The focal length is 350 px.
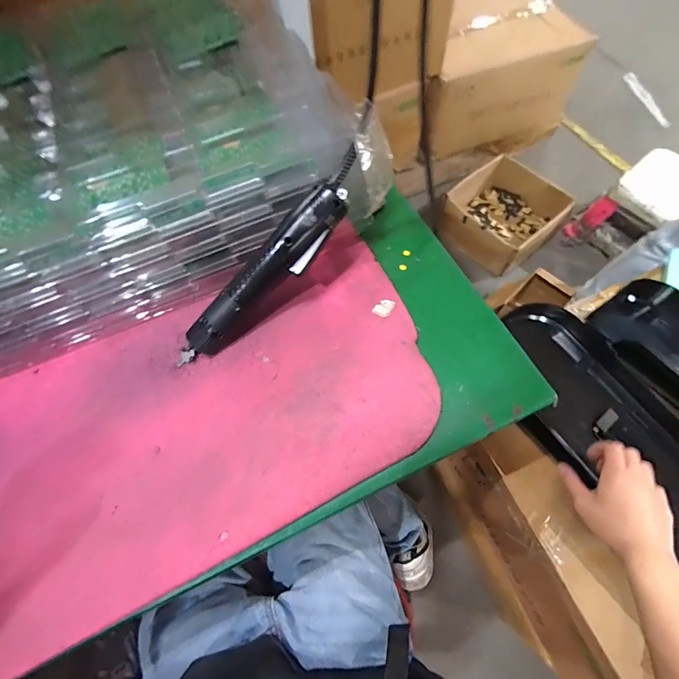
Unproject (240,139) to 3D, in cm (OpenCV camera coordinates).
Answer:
(-9.5, -19.3, 34.0)

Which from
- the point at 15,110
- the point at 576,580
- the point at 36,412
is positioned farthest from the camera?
the point at 576,580

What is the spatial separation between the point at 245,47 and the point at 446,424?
1.561 ft

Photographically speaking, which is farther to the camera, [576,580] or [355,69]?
[355,69]

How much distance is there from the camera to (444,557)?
910mm

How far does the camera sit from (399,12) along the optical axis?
89.1 cm

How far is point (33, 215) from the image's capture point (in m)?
0.314

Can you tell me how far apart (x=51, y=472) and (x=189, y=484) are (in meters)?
0.129

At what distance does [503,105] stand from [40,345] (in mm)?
1481

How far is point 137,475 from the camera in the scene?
1.010 feet

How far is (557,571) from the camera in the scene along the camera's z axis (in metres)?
0.468

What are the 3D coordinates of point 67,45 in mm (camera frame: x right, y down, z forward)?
(-332, -360, 430)

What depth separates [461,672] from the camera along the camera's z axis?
0.835 metres

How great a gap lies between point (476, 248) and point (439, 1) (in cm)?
69.0

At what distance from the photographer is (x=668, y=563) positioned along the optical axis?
1.138 ft

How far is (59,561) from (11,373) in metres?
0.193

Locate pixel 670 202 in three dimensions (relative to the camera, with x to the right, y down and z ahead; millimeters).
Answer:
(976, -406, 1040)

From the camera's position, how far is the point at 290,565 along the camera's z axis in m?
0.480

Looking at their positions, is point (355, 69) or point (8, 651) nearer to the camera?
point (8, 651)

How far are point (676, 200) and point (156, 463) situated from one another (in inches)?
57.45

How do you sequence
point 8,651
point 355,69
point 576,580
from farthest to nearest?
point 355,69, point 576,580, point 8,651

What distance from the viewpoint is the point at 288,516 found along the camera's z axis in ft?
0.955

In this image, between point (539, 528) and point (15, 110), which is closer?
point (15, 110)
